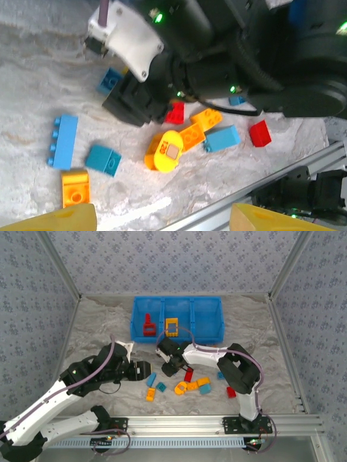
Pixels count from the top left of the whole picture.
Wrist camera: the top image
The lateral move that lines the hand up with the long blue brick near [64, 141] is 11 cm to the left.
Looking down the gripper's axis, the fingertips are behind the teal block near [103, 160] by 18 cm.
